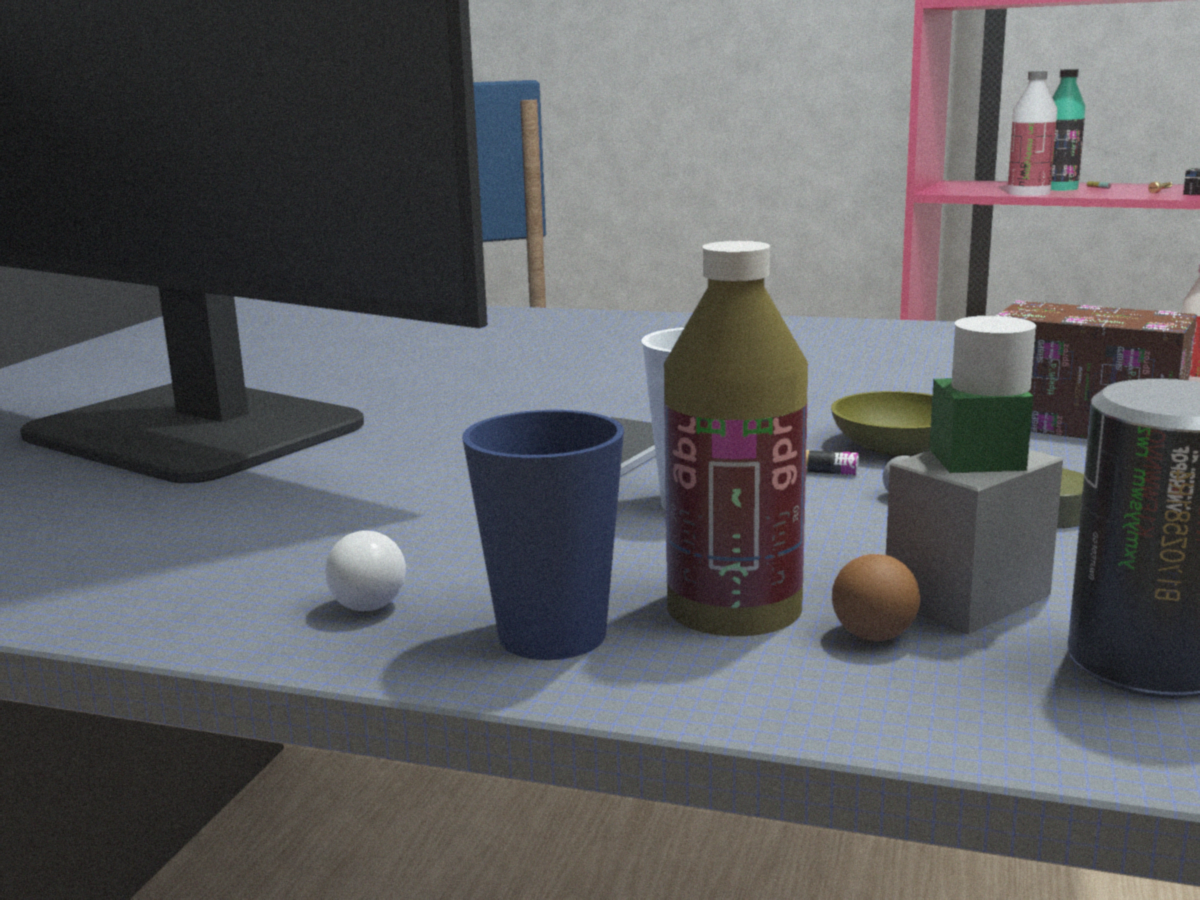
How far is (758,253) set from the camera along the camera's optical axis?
0.539 m

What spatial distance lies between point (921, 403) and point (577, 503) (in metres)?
0.414

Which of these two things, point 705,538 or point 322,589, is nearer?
point 705,538

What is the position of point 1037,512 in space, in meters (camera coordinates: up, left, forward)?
(-0.030, -0.208, 0.580)

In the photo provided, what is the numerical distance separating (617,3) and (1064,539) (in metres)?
3.432

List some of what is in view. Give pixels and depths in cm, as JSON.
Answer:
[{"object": "cup", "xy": [547, 525], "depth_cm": 52.9}, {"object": "cylinder", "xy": [993, 355], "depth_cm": 55.2}]

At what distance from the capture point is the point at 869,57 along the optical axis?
11.476 feet

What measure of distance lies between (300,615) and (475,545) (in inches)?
4.59

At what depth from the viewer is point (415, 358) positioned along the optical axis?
3.702 ft

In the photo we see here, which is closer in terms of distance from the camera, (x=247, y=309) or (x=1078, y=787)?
(x=1078, y=787)

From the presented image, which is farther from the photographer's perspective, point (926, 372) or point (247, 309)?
point (247, 309)

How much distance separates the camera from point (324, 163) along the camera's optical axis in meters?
0.759

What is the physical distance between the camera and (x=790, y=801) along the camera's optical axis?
1.571 ft

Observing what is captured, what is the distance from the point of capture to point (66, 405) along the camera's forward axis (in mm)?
1006

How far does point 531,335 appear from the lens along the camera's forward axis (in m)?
1.207

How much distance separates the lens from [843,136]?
359.5 centimetres

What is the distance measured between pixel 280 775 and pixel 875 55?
8.946 feet

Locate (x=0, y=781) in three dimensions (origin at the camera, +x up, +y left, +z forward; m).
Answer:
(-0.318, 0.575, 1.172)
